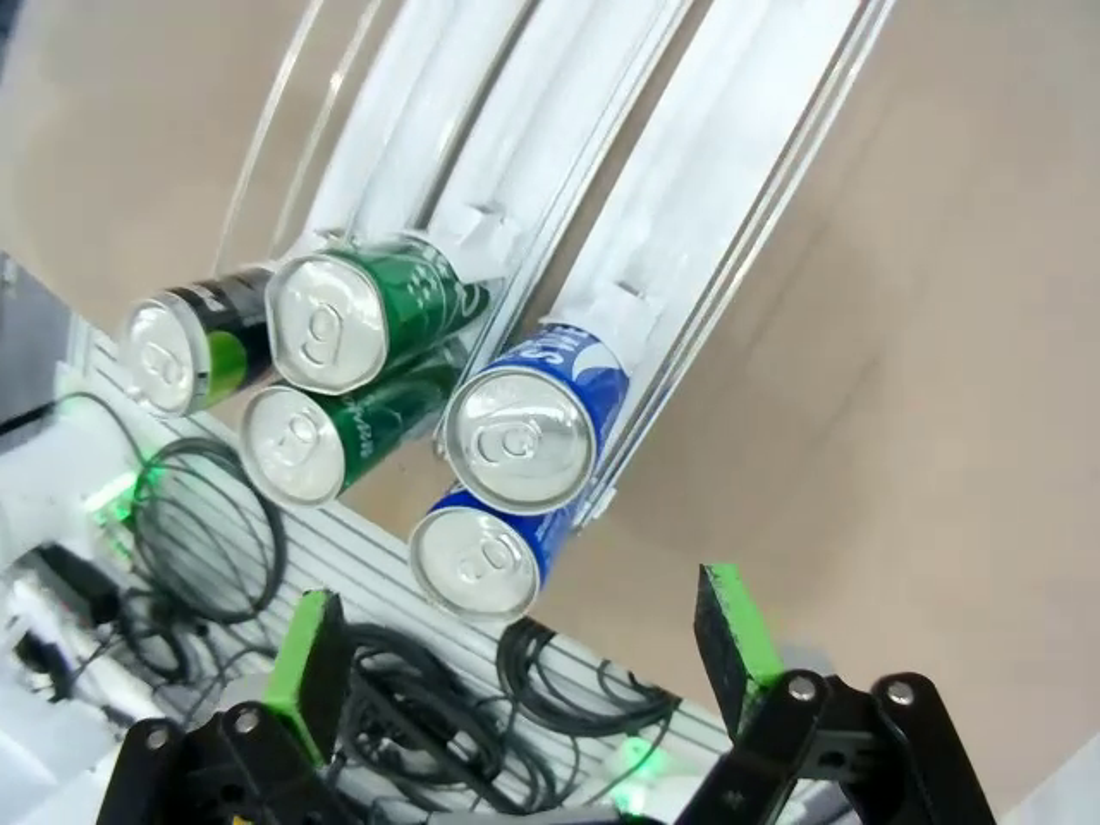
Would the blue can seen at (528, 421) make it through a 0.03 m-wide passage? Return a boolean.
false
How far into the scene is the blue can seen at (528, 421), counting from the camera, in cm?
20 cm
